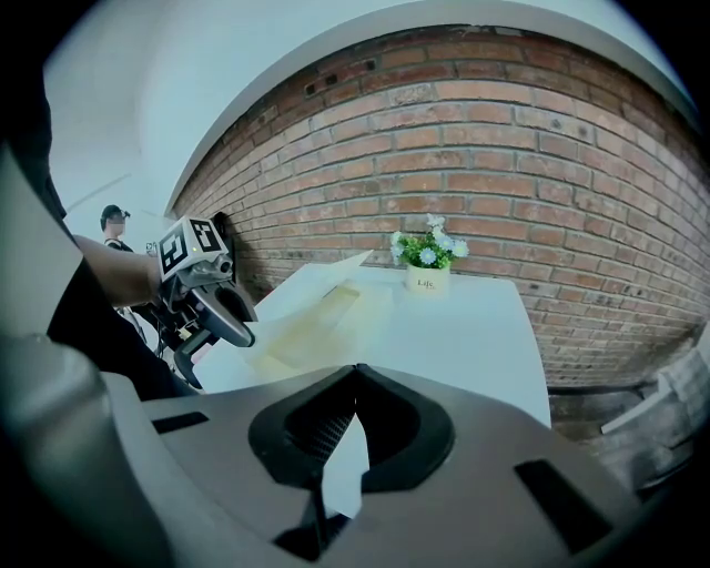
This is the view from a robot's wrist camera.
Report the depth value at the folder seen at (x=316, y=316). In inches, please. 17.8
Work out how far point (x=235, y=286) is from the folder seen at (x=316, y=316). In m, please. 0.239
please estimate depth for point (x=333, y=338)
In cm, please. 38.0
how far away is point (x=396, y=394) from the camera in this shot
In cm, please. 7.0
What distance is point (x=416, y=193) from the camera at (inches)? 16.5
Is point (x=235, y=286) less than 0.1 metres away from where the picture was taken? No.
